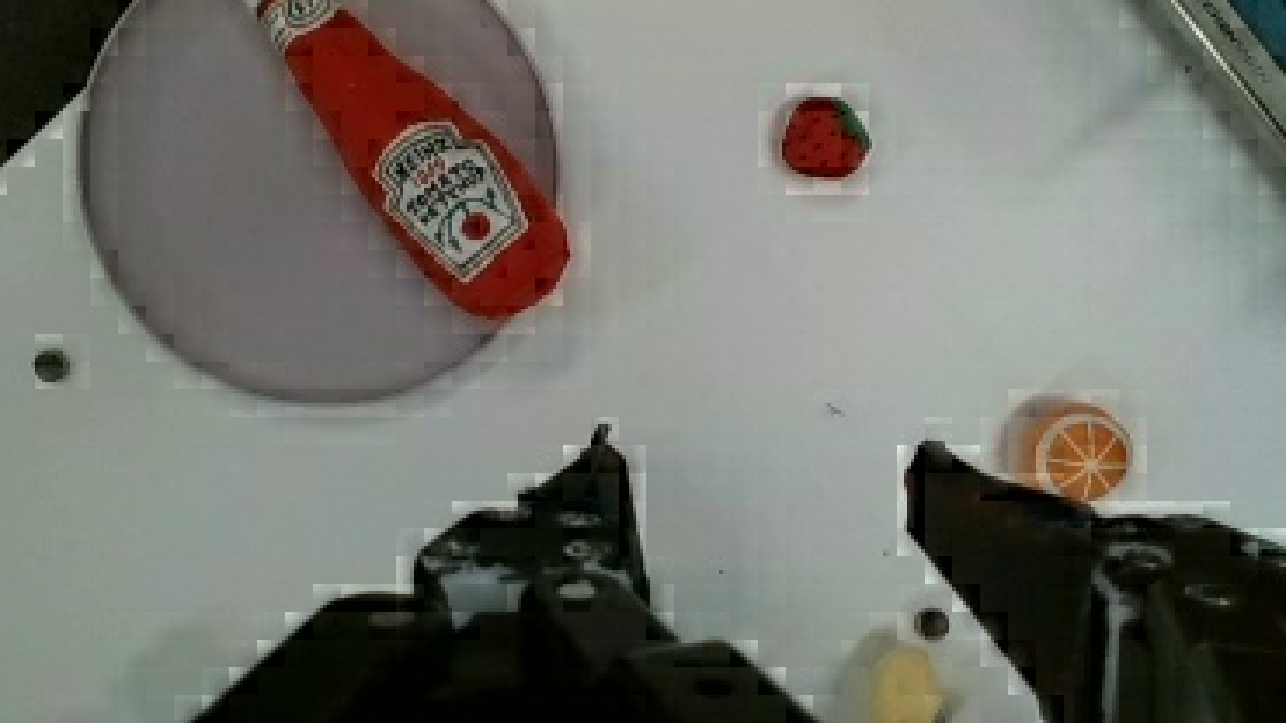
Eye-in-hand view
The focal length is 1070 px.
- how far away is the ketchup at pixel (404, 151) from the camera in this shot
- The ketchup at pixel (404, 151) sits about 47.3 cm away.
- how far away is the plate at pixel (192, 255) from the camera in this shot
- The plate at pixel (192, 255) sits about 53.0 cm away.
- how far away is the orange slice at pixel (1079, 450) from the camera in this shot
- The orange slice at pixel (1079, 450) sits about 56.0 cm away.
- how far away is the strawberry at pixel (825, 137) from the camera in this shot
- The strawberry at pixel (825, 137) sits about 55.7 cm away.
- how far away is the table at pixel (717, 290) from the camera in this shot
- The table at pixel (717, 290) sits about 56.0 cm away.
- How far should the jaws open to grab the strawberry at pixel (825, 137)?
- It's about 4.3 cm across.
